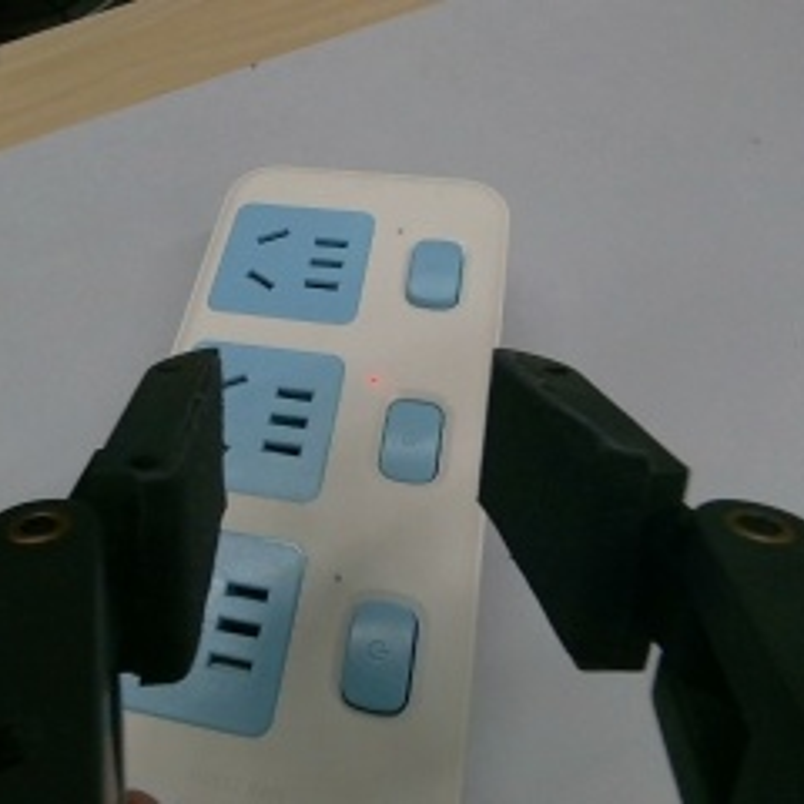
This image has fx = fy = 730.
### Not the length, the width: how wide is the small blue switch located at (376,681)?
0.4 inches

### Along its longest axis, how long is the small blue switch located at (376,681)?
0.7 inches

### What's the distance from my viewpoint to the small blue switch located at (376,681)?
4.7 inches

